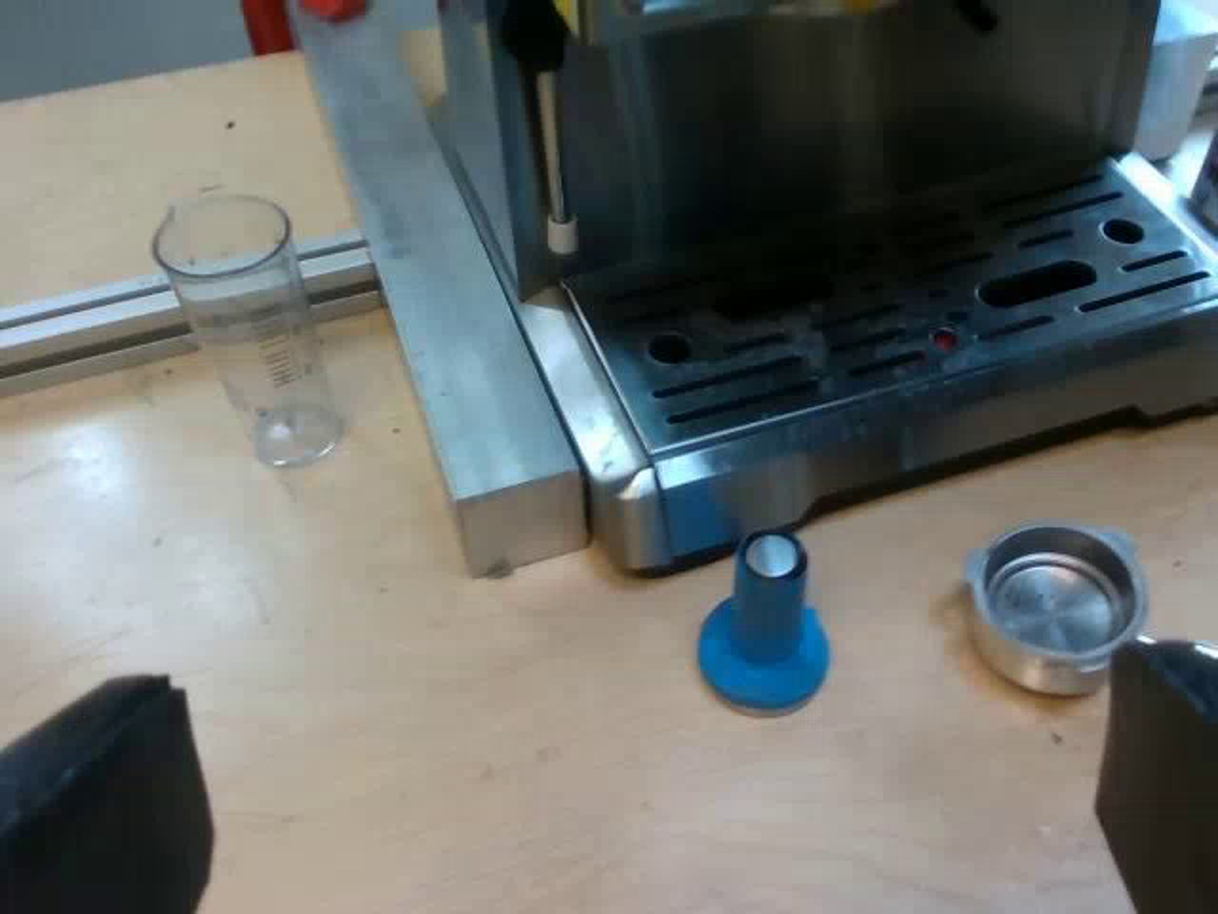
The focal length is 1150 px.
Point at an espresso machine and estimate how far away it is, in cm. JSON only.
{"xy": [823, 252], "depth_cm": 52.7}
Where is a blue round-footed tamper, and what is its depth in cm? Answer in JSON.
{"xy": [764, 646], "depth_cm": 42.2}
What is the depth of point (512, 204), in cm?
48.2
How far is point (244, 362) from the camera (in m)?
0.473
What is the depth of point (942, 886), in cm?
39.3
